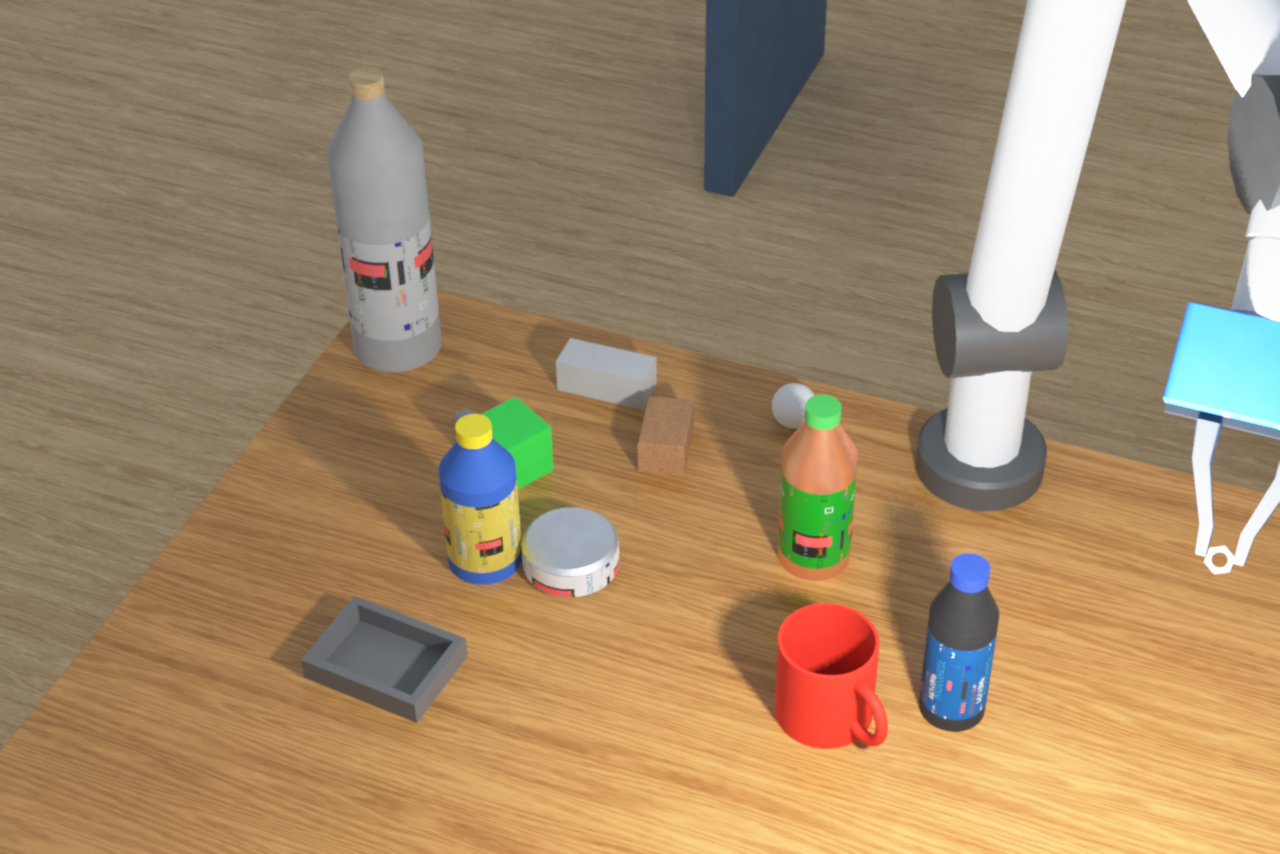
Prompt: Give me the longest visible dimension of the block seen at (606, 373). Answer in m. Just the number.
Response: 0.10

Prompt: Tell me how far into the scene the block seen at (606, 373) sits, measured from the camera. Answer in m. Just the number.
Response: 1.95

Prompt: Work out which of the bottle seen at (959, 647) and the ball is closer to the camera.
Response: bottle

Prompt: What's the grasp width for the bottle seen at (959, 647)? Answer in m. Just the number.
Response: 0.05

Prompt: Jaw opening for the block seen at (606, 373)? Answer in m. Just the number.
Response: 0.05

